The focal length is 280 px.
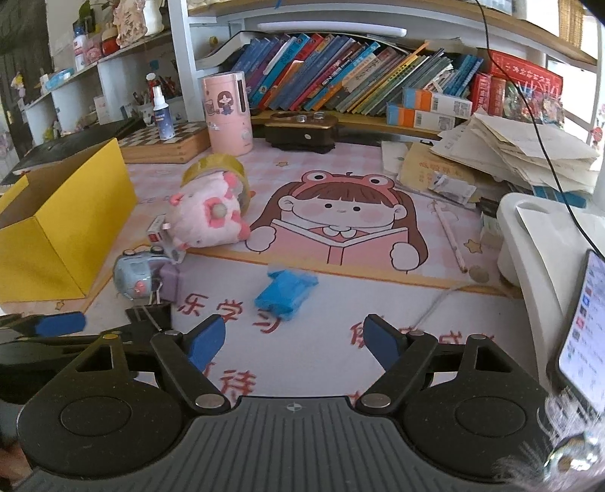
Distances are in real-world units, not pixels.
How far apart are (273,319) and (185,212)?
0.118m

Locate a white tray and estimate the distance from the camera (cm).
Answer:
(525,262), 17.7 cm

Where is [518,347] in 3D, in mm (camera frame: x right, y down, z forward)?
(204, 86, 182)

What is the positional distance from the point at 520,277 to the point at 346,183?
10.89 inches

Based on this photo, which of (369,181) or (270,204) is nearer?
(270,204)

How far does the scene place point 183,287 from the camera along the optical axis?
10.55 inches

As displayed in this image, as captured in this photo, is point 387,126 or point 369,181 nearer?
point 369,181

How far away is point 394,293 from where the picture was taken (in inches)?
9.68

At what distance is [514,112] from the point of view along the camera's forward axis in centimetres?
38.9

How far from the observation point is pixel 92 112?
0.862 meters

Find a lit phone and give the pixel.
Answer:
[584, 333]

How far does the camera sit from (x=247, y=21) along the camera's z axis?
0.622m

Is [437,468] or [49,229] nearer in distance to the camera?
[437,468]

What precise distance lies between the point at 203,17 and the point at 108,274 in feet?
2.015

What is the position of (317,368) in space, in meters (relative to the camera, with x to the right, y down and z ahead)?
(0.019, 0.088, 0.198)

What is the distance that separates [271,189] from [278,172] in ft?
0.185

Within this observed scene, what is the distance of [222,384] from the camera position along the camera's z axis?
19.1 cm

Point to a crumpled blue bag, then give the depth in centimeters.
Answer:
(285, 290), 22.9 centimeters

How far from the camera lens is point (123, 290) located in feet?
0.720

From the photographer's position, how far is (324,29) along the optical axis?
444 mm
